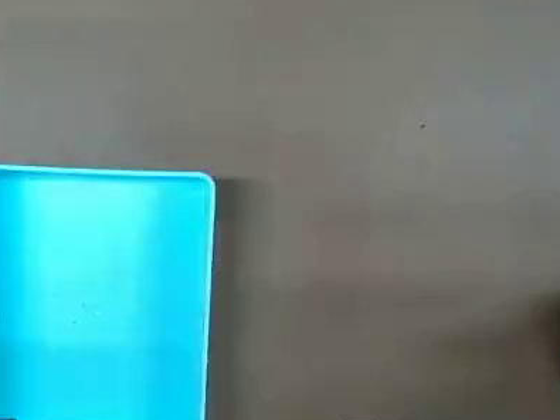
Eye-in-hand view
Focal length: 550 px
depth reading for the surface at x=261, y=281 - 23.0 inches
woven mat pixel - No woven mat visible
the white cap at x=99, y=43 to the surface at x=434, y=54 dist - No white cap in view
